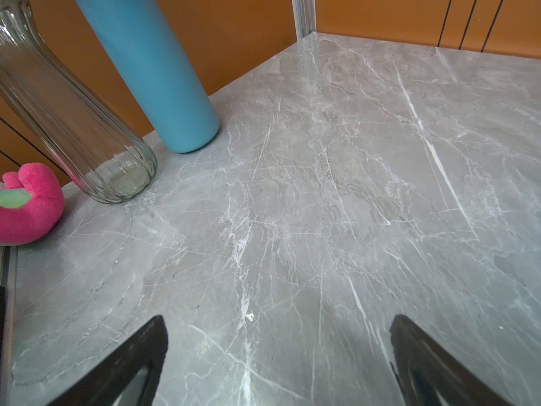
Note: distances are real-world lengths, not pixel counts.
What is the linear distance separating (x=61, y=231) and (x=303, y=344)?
0.36 m

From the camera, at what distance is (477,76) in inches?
12.44

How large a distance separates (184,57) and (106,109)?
0.12 metres

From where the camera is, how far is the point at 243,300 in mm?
211

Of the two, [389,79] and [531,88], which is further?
[389,79]

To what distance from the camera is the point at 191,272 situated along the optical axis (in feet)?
0.80

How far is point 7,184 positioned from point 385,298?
1.656ft

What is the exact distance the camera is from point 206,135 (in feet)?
1.20

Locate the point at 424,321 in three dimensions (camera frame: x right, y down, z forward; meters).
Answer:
(0.115, 0.082, 0.168)

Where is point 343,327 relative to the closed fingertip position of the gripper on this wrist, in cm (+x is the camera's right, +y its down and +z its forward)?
(5.5, 4.3, 8.3)

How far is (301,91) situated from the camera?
16.13 inches

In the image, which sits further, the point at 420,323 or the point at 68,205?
the point at 68,205

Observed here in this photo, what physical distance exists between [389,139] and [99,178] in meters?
0.38

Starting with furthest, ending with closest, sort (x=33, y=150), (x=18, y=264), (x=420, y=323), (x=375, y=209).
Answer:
1. (x=33, y=150)
2. (x=18, y=264)
3. (x=375, y=209)
4. (x=420, y=323)

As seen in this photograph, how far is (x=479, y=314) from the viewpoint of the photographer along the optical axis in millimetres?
162

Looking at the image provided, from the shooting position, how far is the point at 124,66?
0.957 feet

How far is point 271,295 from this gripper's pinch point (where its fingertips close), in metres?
0.12

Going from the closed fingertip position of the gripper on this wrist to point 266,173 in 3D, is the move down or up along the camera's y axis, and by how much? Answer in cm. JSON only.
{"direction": "up", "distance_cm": 8.5}

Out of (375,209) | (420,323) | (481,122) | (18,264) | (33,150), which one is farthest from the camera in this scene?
(33,150)

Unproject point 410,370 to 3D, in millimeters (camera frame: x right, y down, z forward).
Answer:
(51, 57, 82)

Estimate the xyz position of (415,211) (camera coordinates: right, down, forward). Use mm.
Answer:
(143, 8, 219)

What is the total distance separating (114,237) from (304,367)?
10.65 inches

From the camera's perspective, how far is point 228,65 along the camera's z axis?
550mm

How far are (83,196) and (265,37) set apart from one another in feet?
1.71

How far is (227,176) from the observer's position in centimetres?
32.0

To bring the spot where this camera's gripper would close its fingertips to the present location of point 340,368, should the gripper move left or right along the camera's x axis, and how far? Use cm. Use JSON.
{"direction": "right", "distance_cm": 4.8}

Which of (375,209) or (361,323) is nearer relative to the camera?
(361,323)
